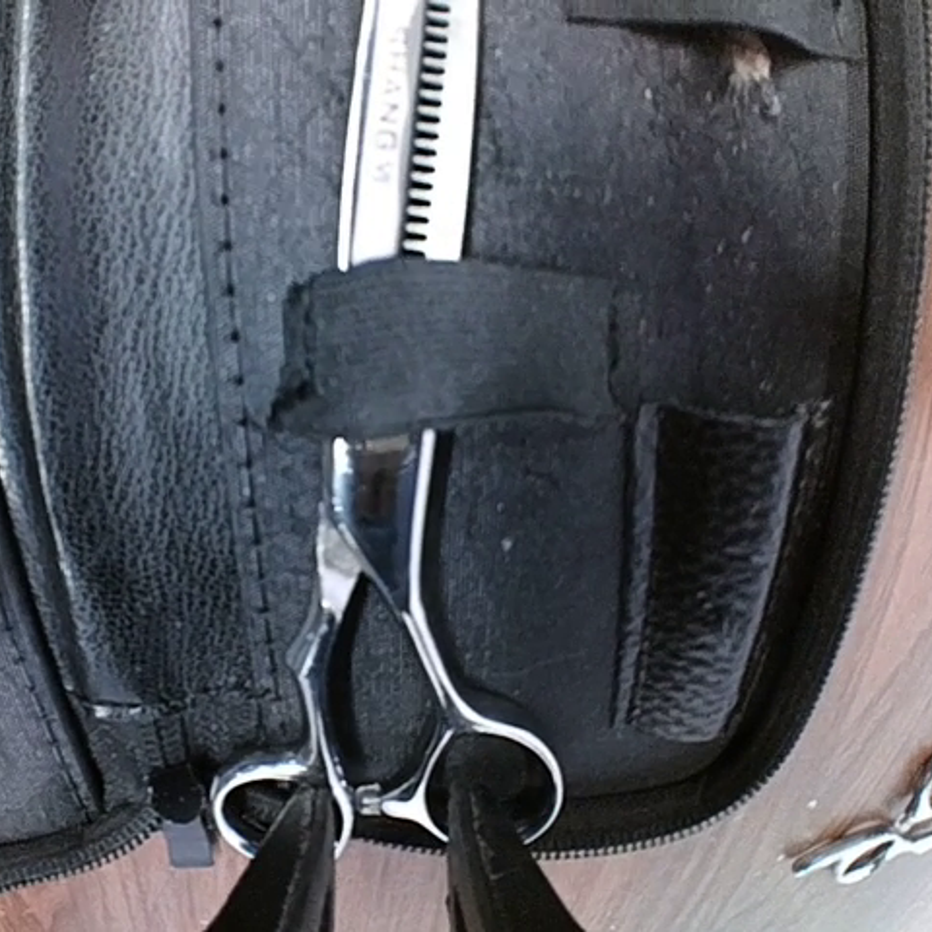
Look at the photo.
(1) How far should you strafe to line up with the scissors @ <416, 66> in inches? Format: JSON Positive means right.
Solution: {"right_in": 0.1}
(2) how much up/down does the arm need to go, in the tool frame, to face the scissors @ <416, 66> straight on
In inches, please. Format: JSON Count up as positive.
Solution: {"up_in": 4.0}
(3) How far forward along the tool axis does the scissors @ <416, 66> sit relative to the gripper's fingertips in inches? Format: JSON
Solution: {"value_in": 0.5}
